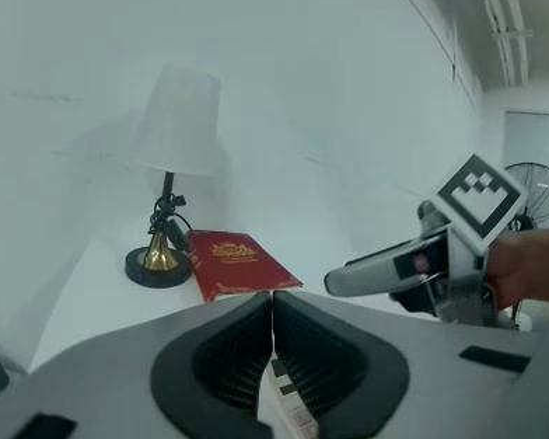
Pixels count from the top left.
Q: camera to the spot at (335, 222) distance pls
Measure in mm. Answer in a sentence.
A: The picture puts the spot at (335, 222) at a depth of 779 millimetres.
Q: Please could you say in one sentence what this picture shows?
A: The picture shows a gripper's view of a white surface with a lamp and a red book on it, with a hand and a grey device with a square marker at the right.
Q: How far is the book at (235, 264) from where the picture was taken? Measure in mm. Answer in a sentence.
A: The distance from the camera to the book at (235, 264) comes out to 429 millimetres.
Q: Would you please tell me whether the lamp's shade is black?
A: No, the lamp's shade is white.
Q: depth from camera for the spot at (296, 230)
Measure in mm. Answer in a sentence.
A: The distance from the camera to the spot at (296, 230) is 696 millimetres.
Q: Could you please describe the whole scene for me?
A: A small lamp with a white shade and a gold and black base stands on a white surface beside a red book with gold decoration. Dark ribbed gripper fingers reach in from the bottom, and on the right a hand is next to a grey device carrying a black-and-white square marker. Behind them are a pale wall and, at the far right, part of a round wire grille.
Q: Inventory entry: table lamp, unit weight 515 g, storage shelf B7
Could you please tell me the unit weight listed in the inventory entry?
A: The listed unit weight is 515 g.
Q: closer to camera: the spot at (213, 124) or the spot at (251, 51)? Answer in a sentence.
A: Out of the spot at (213, 124) and the spot at (251, 51), closest to the camera is the spot at (213, 124).
